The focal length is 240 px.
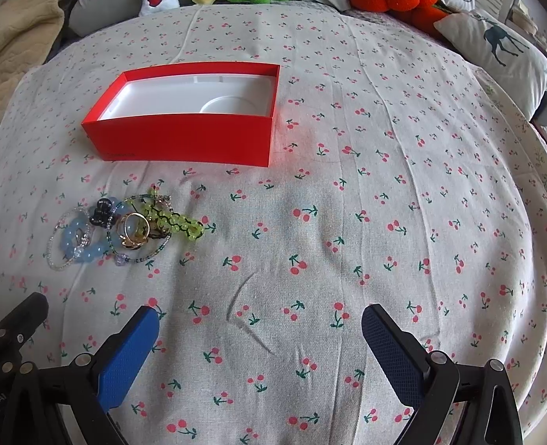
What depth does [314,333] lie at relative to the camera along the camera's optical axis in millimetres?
139

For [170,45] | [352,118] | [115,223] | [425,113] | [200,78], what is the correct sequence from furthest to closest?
[170,45], [425,113], [352,118], [200,78], [115,223]

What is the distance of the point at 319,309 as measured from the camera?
0.487 ft

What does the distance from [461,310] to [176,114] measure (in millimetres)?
283

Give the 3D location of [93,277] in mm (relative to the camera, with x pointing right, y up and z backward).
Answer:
(-143, -42, -149)

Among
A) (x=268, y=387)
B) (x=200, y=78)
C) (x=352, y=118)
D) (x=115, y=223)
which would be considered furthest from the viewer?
(x=352, y=118)

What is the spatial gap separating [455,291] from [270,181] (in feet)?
0.62

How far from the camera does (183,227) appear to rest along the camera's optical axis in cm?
17.3

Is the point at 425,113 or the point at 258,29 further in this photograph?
the point at 258,29

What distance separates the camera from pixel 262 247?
174 mm

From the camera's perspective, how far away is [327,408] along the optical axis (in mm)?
116

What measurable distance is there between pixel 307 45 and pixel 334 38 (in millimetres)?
58

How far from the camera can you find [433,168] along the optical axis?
22.2 centimetres

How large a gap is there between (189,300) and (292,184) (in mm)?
120

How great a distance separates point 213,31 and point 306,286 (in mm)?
428

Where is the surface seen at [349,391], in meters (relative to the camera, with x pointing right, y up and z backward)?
(0.050, -0.106, -0.121)

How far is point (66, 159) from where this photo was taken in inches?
7.81

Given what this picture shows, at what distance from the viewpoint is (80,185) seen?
0.19m

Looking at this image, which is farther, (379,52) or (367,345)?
(379,52)

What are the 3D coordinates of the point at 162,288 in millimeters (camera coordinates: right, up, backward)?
(-78, -46, -154)

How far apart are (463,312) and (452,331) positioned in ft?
0.07

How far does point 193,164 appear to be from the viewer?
0.21 meters

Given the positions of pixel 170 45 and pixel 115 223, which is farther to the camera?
pixel 170 45
